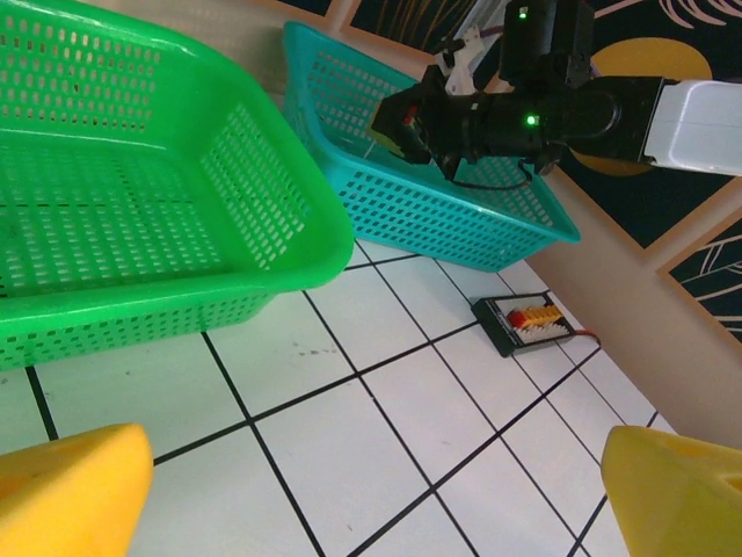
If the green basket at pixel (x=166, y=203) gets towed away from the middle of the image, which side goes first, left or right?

left

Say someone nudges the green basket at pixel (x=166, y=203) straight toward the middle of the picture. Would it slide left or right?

right

